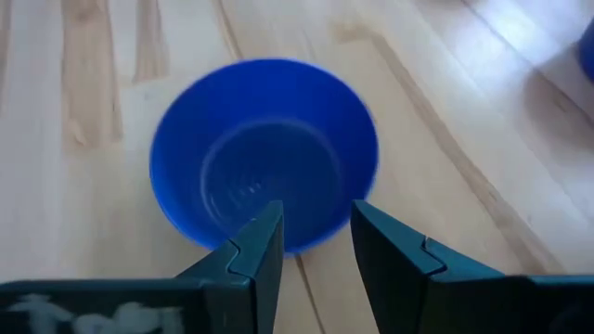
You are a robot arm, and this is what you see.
**Can you tell if the surface at x=161, y=253 is more than 30 cm away from the camera? Answer yes or no.**
no

**which is deeper the surface at x=329, y=272 or the surface at x=374, y=114**
the surface at x=374, y=114

**the depth at the surface at x=413, y=282 in centimetres?**
6.4 cm

**Find the real distance, not the image one, between the surface at x=161, y=253 and the surface at x=413, y=282. Measure in centimetres.**
15.7 cm

**How far apart, point to point, are the surface at x=329, y=272 and the surface at x=373, y=265 in centimetres?**
9.2 cm

**distance camera the surface at x=491, y=175
Measure in centimetres.**
19.6 cm

**So which is further, the surface at x=208, y=170 or the surface at x=373, y=265?**
the surface at x=208, y=170

